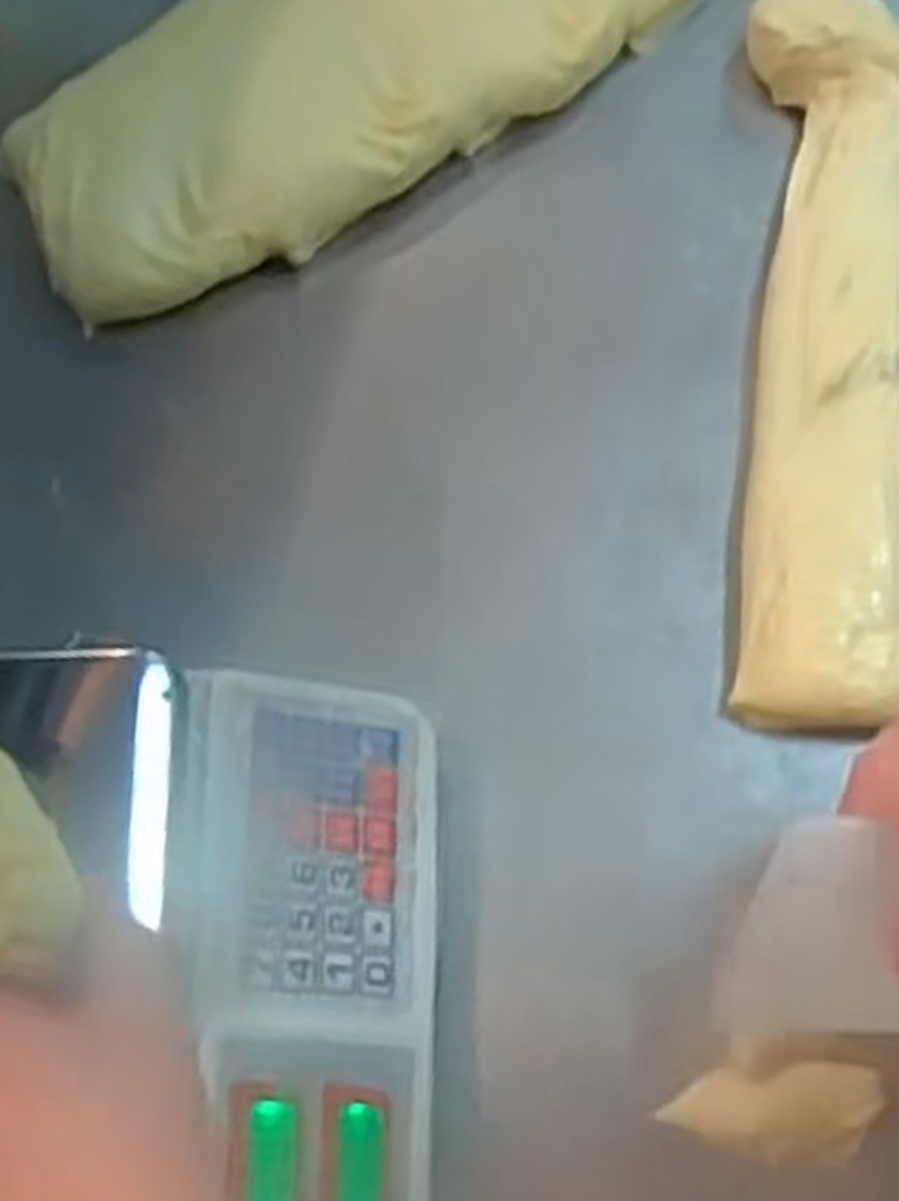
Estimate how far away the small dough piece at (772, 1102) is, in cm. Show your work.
Edges: (658, 1109), (885, 1108)
True span ≈ 8.9 cm
Span in pixels = sqrt((885 - 658)^2 + (1109 - 1108)^2) = 227 px
Focal length ≈ 1420 px
Distance = focal length * true span / span in pixels = 1420 * 8.9 / 227 = 55.7 cm
